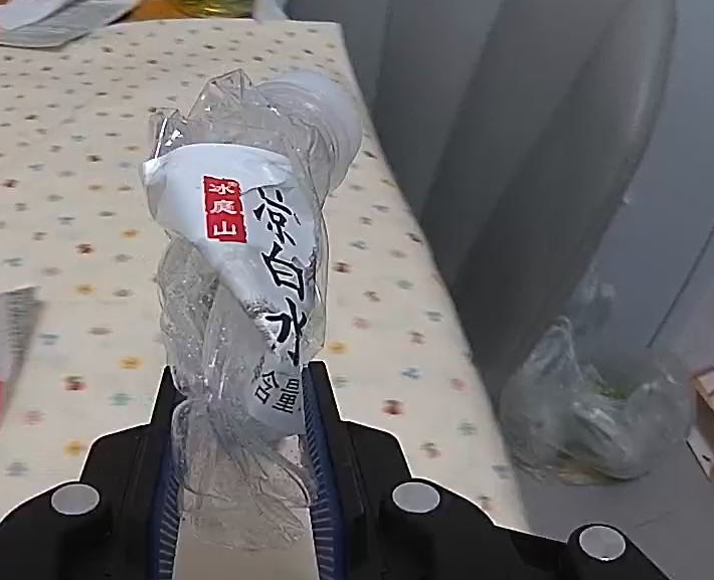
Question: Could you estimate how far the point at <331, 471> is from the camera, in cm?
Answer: 9.1

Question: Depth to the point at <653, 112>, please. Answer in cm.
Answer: 48.3

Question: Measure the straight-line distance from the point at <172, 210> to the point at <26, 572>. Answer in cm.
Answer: 5.6

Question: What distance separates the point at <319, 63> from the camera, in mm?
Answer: 515

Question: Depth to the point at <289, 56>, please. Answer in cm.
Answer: 50.5

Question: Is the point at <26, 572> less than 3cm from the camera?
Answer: No

